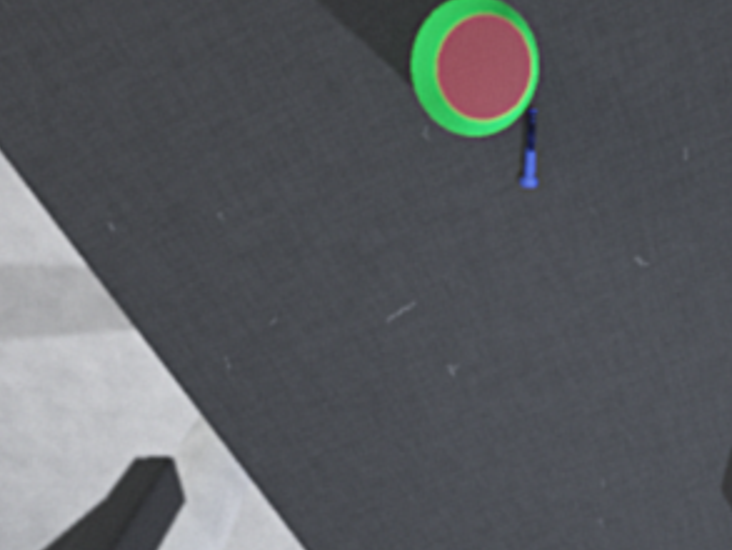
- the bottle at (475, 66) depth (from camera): 19.8 cm
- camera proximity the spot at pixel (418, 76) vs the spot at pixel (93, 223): The spot at pixel (418, 76)
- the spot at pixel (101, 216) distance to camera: 36.6 cm
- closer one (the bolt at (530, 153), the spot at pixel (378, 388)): The bolt at (530, 153)
